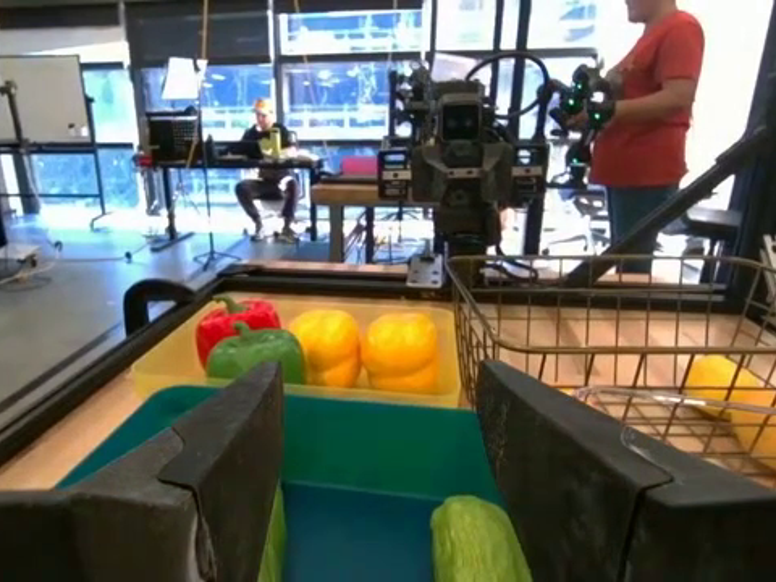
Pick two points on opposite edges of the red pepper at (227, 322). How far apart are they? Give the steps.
Real span ≈ 7.7 cm
Endpoints: (196, 339), (266, 302)
Span in pixels = √((266 − 196)² + (339 − 302)²) = 79 px
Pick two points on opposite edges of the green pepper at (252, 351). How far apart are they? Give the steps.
Real span ≈ 7.4 cm
Endpoints: (211, 349), (302, 354)
Span in pixels = √((302 − 211)² + (354 − 349)²) = 91 px
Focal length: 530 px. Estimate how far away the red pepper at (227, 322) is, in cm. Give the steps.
Distance = focal length × real span / span in pixels = 530 × 7.7 / 79 = 51.7 cm
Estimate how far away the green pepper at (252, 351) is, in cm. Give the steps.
Distance = focal length × real span / span in pixels = 530 × 7.4 / 91 = 43.1 cm
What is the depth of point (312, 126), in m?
4.44
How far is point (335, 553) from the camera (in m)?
0.31
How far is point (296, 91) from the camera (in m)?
4.39
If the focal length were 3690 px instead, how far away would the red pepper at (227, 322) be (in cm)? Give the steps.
Distance = focal length × real span / span in pixels = 3690 × 7.7 / 79 = 359.7 cm
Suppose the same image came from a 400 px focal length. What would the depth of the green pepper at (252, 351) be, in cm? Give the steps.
Distance = focal length × real span / span in pixels = 400 × 7.4 / 91 = 32.5 cm
